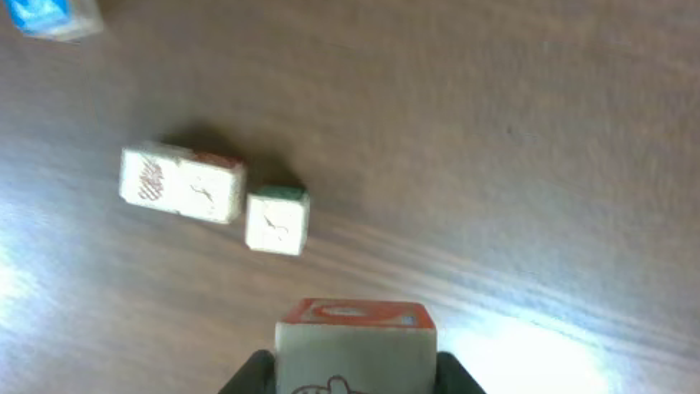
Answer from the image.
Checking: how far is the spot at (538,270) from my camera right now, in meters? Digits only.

0.296

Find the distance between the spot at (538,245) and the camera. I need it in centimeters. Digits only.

29.2

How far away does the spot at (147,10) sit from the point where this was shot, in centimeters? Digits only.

26.8

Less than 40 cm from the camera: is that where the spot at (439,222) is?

Yes

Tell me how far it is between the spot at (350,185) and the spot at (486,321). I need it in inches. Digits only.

5.1

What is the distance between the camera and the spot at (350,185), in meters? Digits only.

0.287

